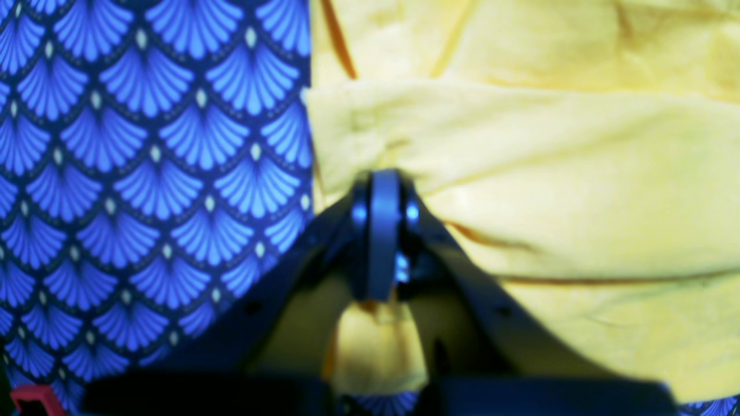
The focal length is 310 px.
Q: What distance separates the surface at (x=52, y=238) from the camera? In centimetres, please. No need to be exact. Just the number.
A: 12
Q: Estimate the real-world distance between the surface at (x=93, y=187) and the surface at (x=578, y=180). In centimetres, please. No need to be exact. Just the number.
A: 18
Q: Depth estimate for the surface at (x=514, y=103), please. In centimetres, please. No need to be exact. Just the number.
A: 11
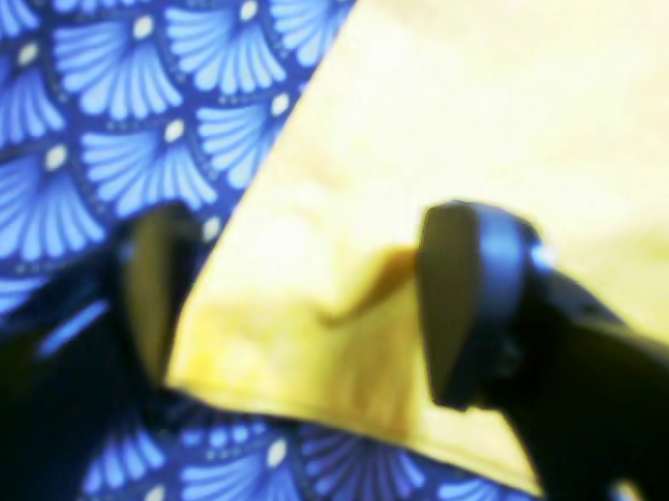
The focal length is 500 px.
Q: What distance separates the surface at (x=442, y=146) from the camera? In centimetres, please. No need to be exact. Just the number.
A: 13
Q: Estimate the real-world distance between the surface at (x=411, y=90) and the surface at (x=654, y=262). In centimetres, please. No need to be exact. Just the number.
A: 7
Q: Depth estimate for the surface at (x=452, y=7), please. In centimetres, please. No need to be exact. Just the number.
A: 14
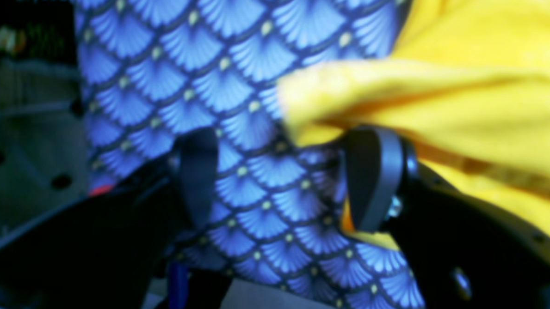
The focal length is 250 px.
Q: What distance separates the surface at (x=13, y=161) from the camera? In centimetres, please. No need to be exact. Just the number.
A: 122
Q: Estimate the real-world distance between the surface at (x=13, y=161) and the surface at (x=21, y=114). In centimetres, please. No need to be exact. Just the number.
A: 28
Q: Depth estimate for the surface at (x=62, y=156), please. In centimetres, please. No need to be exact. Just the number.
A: 115
